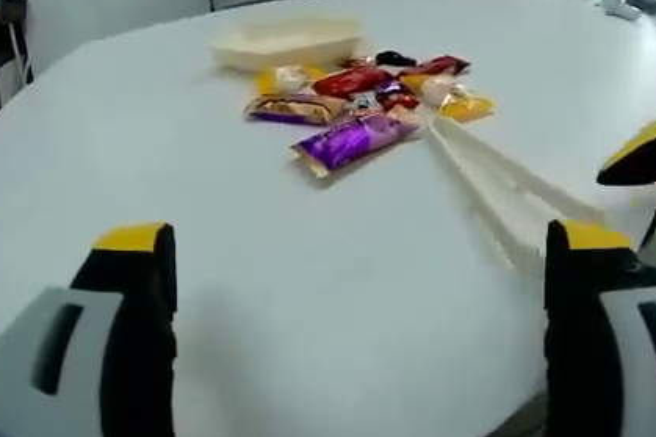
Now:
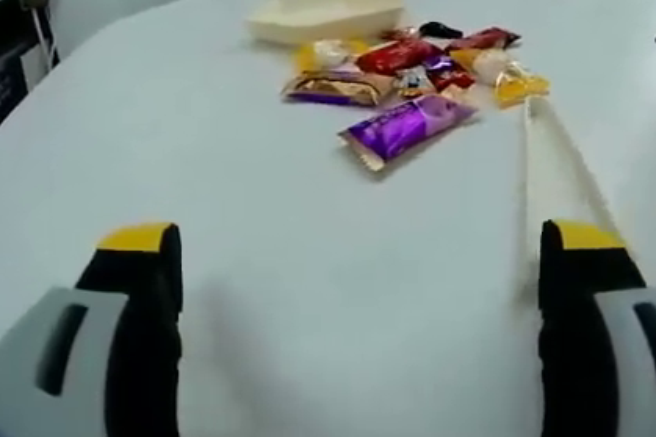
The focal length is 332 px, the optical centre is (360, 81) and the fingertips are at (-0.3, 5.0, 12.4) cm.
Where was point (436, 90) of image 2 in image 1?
[383, 110]
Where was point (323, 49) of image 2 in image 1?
[283, 75]
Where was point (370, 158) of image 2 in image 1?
[318, 169]
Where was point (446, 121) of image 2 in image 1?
[389, 137]
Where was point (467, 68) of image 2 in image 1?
[415, 91]
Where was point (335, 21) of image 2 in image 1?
[297, 49]
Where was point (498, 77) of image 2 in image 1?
[444, 99]
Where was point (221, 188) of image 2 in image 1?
[185, 195]
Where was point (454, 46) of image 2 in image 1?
[406, 72]
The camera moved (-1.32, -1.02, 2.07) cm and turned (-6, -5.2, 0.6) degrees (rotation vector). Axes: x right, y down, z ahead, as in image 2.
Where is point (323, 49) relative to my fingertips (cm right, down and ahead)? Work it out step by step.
Match in image 1: (283, 75)
Lens distortion: small
Corrected for the turn = (283, 75) rotated by (6, 5.2, -0.6) degrees = (314, 41)
Shift in x = 314 - 323 = -9 px, too small to triangulate
Estimated depth ≈ 30.2 cm
Right of the camera = (x - centre x) · depth / focal length = (323 - 360) · 30.2 / 332 = -3.4 cm
Down from the camera = (y - centre y) · depth / focal length = (49 - 81) · 30.2 / 332 = -2.9 cm
Offset = (right, down, depth) - fingertips = (-3.4, -2.9, 30.2) - (-0.3, 5.0, 12.4) = (-3.1, -7.9, 17.8) cm
Between the fingers? no
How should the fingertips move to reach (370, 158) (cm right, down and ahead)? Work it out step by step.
Match in image 1: (318, 169)
Lens distortion: small
Corrected for the turn = (318, 169) rotated by (6, 5.2, -0.6) degrees = (350, 132)
Shift in y = 132 - 158 = -26 px
Pixels from centre = 132 - 81 = 51 px
Depth = (focal length · move down - pixels from centre · move ahead) / shift = (332 · (-1.02) - 51 · 2.07) / (-26) = (-338.64 - 105.57) / (-26) = -444.21 / (-26) = 17.1 cm
Right of the camera = (x - centre x) · depth / focal length = (370 - 360) · 17.1 / 332 = 0.5 cm
Down from the camera = (y - centre y) · depth / focal length = (158 - 81) · 17.1 / 332 = 4.0 cm
Offset = (right, down, depth) - fingertips = (0.5, 4.0, 17.1) - (-0.3, 5.0, 12.4) = (0.8, -1.0, 4.7) cm
Between the fingers? no
